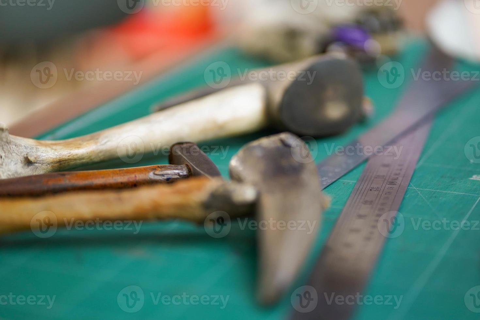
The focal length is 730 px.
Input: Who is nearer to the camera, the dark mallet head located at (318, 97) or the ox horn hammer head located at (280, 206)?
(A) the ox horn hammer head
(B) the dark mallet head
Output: A
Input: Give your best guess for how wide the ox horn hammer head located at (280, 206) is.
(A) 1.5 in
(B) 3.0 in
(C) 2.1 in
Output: A
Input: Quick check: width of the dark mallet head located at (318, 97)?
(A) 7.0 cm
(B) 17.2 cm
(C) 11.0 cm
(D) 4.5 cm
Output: A
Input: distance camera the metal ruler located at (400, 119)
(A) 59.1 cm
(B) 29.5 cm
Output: A
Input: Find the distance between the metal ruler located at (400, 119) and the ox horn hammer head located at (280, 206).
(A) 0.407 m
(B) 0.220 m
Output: B
